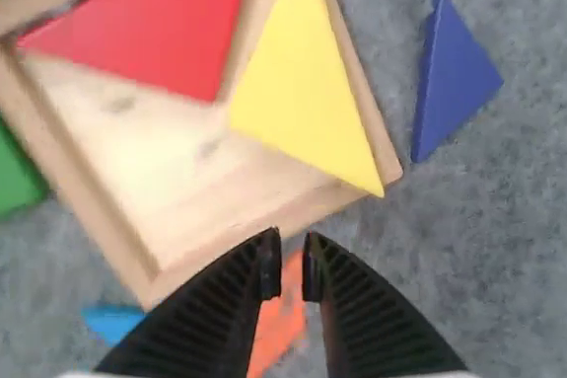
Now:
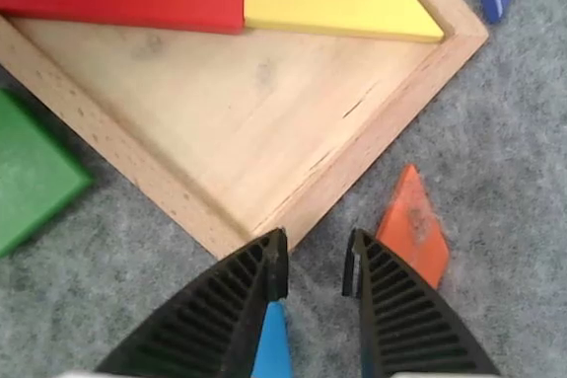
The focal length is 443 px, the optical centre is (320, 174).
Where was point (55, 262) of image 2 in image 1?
[3, 240]
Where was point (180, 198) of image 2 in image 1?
[107, 228]
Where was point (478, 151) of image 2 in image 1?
[365, 253]
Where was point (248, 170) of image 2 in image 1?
[170, 217]
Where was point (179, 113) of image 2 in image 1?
[126, 161]
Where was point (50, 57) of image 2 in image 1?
[33, 92]
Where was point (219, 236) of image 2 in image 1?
[129, 263]
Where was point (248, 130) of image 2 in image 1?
[180, 188]
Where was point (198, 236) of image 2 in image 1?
[113, 258]
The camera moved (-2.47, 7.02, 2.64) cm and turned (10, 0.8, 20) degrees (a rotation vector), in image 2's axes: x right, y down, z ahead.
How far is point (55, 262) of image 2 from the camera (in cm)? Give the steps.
In image 1: (3, 240)
Lens distortion: small
Corrected for the turn = (3, 240) rotated by (-10, -0.8, -20) degrees = (31, 438)
Disparity in y = 438 - 262 = 176 px
Pixels from centre = 438 - 174 = 264 px
Depth = (focal length * move down - pixels from centre * move ahead) / disparity = (443 * 7.02 - 264 * 2.64) / 176 = (3109.86 - 696.96) / 176 = 2412.9 / 176 = 13.7 cm
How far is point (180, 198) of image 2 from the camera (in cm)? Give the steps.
In image 1: (107, 228)
Lens distortion: small
Corrected for the turn = (107, 228) rotated by (-10, -0.8, -20) degrees = (135, 385)
Disparity in y = 385 - 198 = 187 px
Pixels from centre = 385 - 174 = 211 px
Depth = (focal length * move down - pixels from centre * move ahead) / disparity = (443 * 7.02 - 211 * 2.64) / 187 = (3109.86 - 557.04) / 187 = 2552.82 / 187 = 13.7 cm
